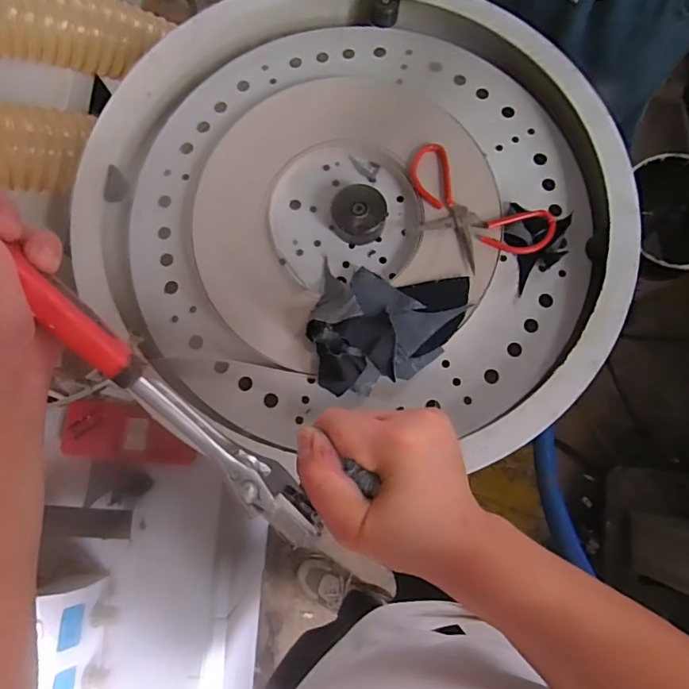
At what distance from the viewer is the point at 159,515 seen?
86.0 cm

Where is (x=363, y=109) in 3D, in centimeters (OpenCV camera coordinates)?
(2.3, -29.4, 63.0)

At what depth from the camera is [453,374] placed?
1.924 ft

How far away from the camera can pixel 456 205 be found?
59.6cm

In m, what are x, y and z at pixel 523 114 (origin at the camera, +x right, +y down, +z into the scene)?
(0.231, -0.297, 0.649)

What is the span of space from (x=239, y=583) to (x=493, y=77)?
0.97 metres

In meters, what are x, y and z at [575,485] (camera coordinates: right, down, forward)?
(0.627, 0.382, 1.362)

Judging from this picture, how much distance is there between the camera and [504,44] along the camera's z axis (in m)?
0.64

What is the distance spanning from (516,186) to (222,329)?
16.12 inches

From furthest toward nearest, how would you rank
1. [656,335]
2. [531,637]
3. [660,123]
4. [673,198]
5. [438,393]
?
[660,123] → [656,335] → [673,198] → [438,393] → [531,637]

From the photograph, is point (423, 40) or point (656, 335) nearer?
point (423, 40)

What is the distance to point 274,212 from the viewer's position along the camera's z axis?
2.047 feet

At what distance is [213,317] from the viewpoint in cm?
61.9

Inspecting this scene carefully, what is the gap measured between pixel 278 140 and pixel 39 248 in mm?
427

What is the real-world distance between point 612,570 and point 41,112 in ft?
4.69

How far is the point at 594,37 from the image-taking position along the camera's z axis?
733 mm

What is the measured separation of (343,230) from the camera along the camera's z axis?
59.4 cm

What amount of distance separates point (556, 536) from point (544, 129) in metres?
0.67

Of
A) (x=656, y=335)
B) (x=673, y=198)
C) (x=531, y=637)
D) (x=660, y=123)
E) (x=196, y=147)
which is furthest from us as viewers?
(x=660, y=123)

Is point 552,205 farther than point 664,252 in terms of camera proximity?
No

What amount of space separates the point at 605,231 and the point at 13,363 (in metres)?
0.58

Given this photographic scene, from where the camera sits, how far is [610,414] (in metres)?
1.29

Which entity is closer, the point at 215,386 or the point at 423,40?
the point at 215,386
